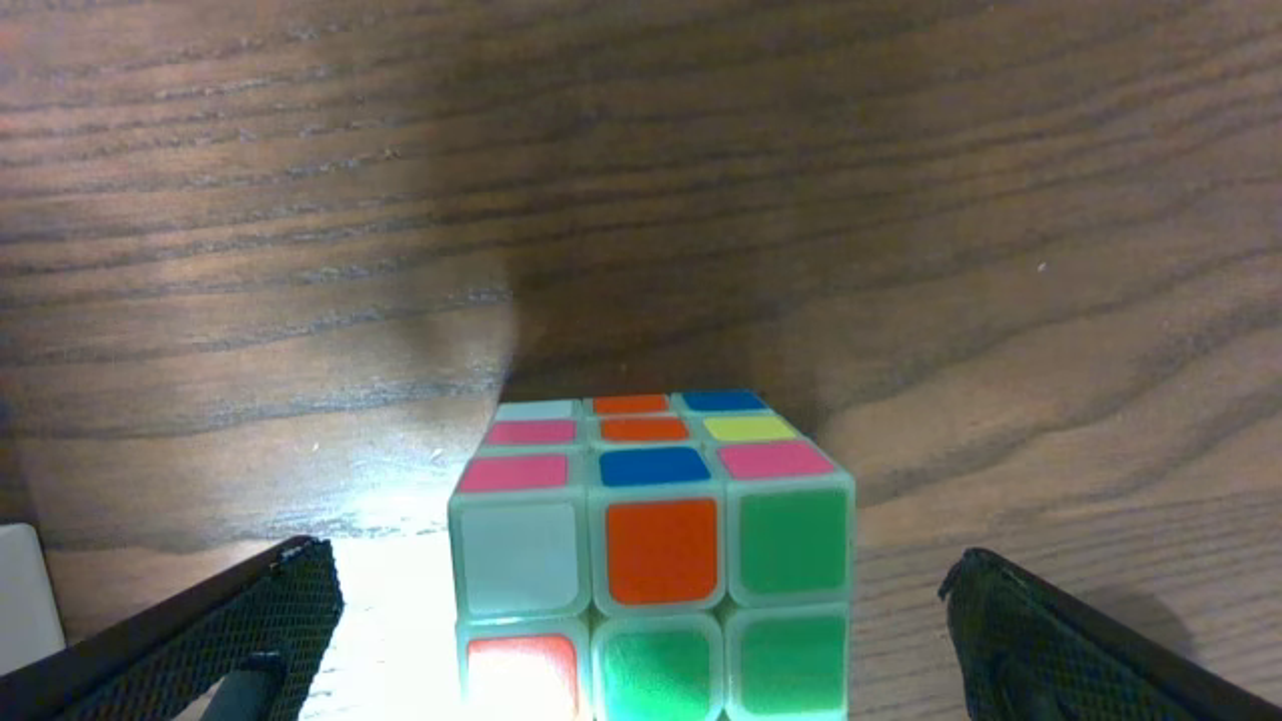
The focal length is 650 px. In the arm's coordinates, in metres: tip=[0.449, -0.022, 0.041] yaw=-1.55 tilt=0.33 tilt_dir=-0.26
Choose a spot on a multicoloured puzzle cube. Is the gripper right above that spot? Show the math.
Multicoloured puzzle cube: at (652, 509)
Spot straight below the gripper: (633, 596)
Offset right in the image: about 0.002 m
Offset up in the image: about 0.015 m
Image right, in the arm's axes = (cos(yaw), sin(yaw)) = (cos(-1.55), sin(-1.55)) = (0.021, -1.000)
Image up, in the arm's axes = (-sin(yaw), cos(yaw)) = (1.000, 0.021)
Move = offset right * image right + offset up * image up = 0.002 * (0.021, -1.000) + 0.015 * (1.000, 0.021) = (0.015, -0.002) m
New position = tip + move = (0.449, -0.022) + (0.015, -0.002) = (0.464, -0.024) m
Distance to move = sqrt(0.015^2 + (-0.002)^2) = 0.015 m
Lined up (within 0.02 m)? 0.015 < 0.02, so yes
